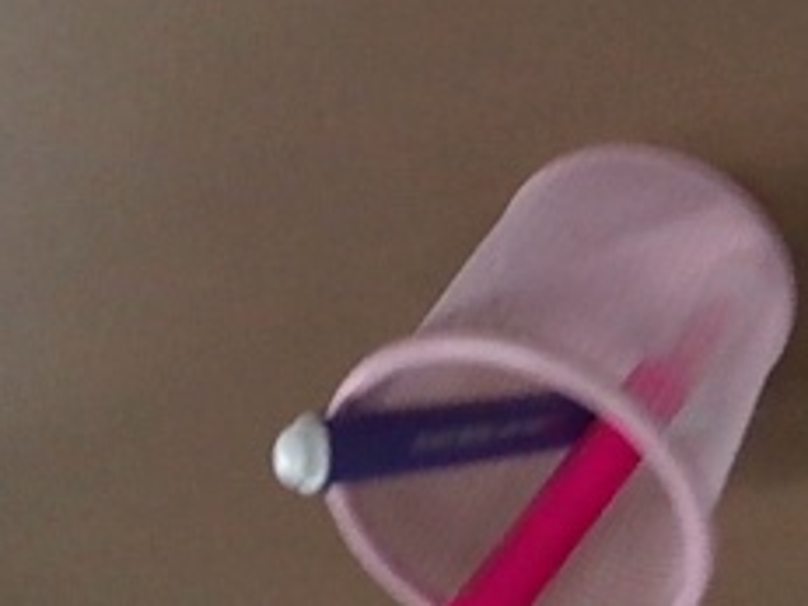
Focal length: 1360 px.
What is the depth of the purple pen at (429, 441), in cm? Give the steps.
Physical size ≈ 6.7 cm
Edge pixels: (273, 457), (586, 426)
Size in pixels = √((586 − 273)² + (457 − 426)²) = 315 px
Depth = focal length × physical size / size in pixels = 1360 × 6.7 / 315 = 28.9 cm
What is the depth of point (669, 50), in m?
0.32
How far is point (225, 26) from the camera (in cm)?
36.4
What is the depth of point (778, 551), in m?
0.39
